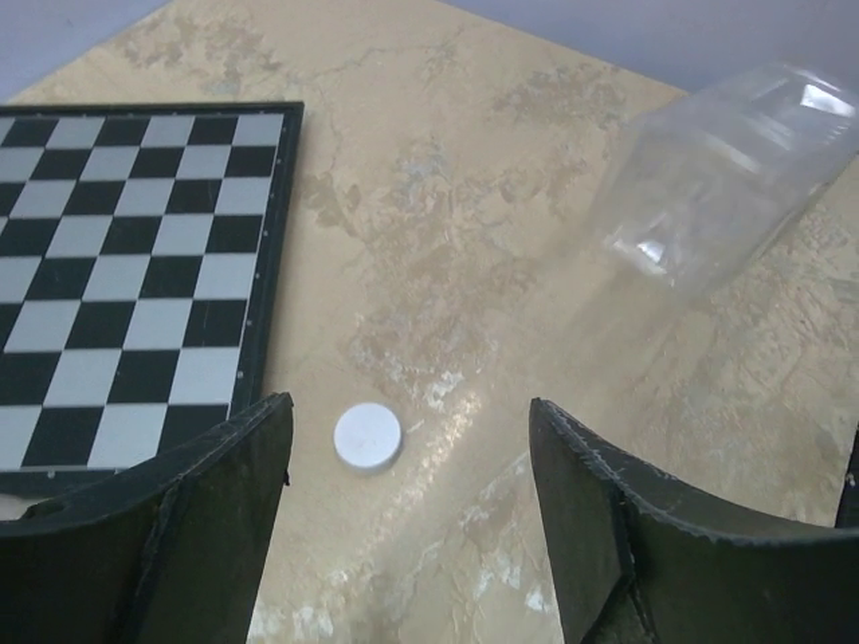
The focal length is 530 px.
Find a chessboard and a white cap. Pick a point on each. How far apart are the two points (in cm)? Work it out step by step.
Chessboard: at (144, 213), depth ≈ 36.5 cm
White cap: at (368, 435), depth ≈ 29.7 cm
Gap across the image ≈ 21.9 cm
Depth gap = 36.5 − 29.7 = 6.8 cm
Distance = √(gap across the image² + depth gap²) = √(21.9² + 6.8²) = 22.9 cm
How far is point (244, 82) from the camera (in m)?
0.474
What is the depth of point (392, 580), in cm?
26.9
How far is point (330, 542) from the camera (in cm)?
27.8
